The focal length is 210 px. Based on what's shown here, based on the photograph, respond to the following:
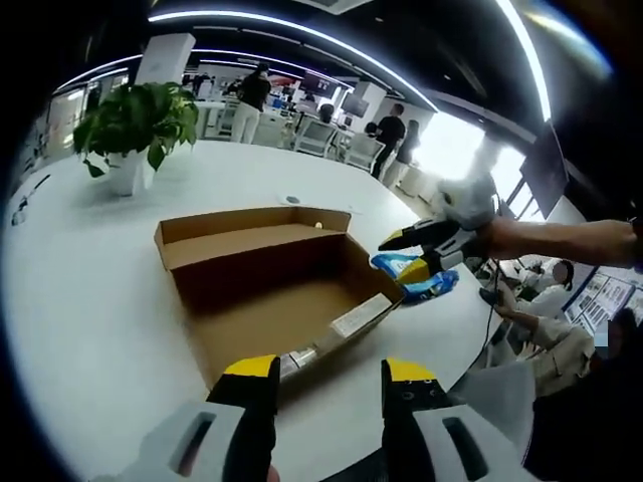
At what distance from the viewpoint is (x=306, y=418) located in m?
0.203

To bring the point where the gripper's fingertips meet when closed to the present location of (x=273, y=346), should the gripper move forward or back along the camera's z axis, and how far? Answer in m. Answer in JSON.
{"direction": "forward", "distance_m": 0.133}

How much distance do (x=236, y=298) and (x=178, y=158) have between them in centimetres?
63.8

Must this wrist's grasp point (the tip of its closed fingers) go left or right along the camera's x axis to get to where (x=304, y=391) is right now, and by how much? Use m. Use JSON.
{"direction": "left", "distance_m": 0.031}

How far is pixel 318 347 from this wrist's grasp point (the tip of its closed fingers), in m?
0.146

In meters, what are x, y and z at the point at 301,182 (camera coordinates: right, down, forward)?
(-0.105, -0.279, 0.712)

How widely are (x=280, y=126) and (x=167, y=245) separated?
285.5cm

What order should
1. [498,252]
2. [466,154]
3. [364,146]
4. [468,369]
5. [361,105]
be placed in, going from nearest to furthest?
[498,252]
[468,369]
[364,146]
[361,105]
[466,154]

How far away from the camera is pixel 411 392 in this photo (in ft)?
0.232

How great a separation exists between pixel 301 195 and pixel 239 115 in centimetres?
225.4

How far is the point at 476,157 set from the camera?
3.265m

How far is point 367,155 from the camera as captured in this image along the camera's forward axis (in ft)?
8.795

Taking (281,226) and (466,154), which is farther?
(466,154)

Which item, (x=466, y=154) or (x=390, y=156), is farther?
(x=466, y=154)

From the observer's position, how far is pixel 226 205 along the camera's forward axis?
1.471ft

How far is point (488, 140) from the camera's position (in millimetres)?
2952

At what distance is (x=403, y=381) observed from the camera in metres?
0.079

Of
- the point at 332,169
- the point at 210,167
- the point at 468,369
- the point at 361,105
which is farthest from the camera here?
the point at 361,105

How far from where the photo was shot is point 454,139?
3.526m

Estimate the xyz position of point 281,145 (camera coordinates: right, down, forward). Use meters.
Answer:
(-0.716, -1.666, 2.667)

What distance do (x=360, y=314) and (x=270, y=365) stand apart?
7.99 inches

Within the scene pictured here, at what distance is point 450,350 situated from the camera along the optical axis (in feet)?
1.238

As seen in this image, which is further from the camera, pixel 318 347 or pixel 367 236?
pixel 367 236

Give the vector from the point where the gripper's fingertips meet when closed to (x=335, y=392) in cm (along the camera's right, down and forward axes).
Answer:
(0.7, 12.6, 12.0)

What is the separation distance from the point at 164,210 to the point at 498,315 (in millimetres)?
1089

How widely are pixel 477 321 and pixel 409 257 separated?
1.012 ft

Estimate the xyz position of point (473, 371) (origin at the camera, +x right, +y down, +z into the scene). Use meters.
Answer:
(0.314, 0.244, 0.341)
